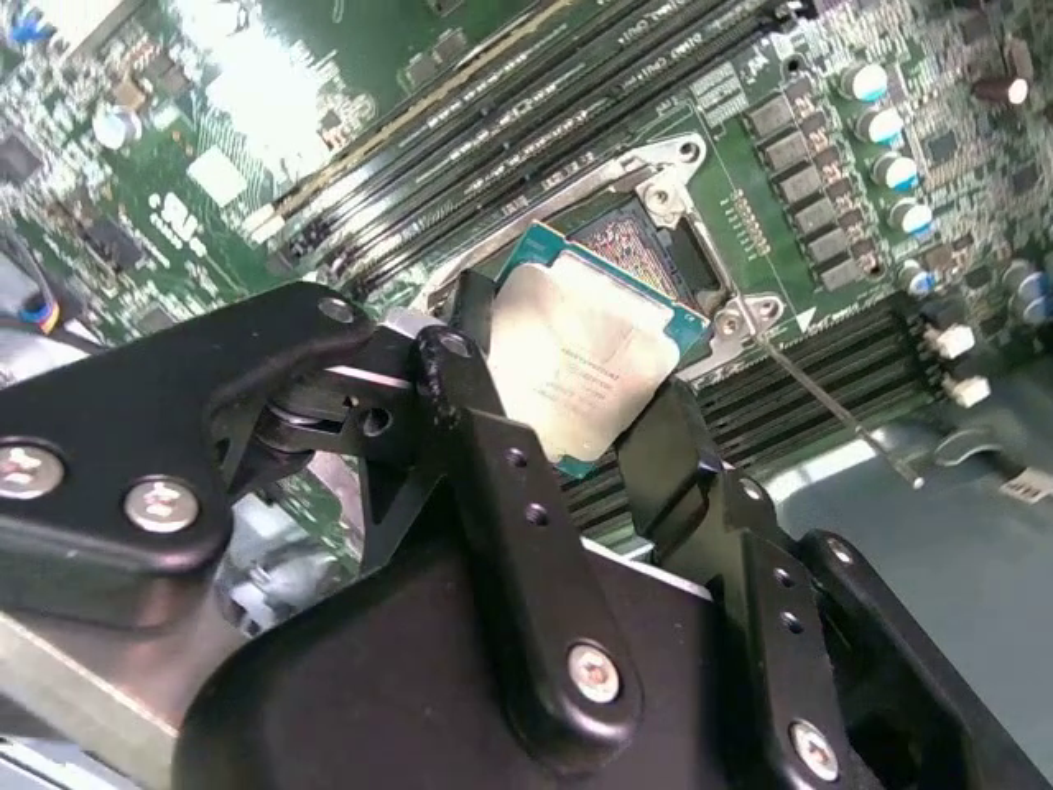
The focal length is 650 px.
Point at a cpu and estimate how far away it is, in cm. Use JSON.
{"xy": [584, 349], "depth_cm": 14.3}
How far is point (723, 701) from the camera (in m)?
0.075
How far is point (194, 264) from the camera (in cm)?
20.2
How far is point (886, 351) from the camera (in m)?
0.206
